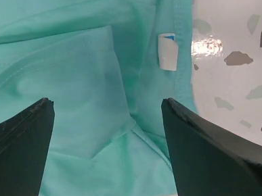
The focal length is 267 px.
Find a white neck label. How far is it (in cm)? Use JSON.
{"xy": [166, 52], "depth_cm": 20.5}
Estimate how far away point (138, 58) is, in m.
0.208
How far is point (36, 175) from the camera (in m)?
0.116
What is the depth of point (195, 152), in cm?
9.5
